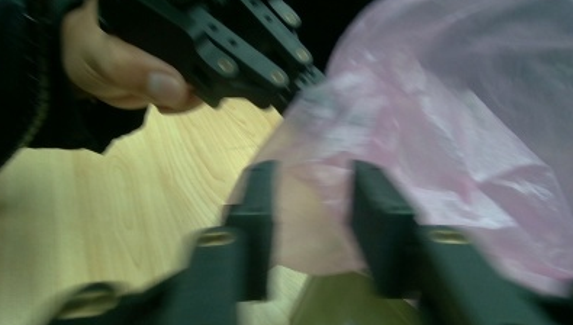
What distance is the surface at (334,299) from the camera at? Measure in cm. 22.9 cm.
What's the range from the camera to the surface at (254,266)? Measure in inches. 3.0 in.
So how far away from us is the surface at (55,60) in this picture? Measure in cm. 18.4 cm.
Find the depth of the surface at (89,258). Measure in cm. 30.3 cm.
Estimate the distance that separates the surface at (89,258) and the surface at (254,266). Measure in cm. 30.0 cm.
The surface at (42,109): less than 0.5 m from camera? Yes.
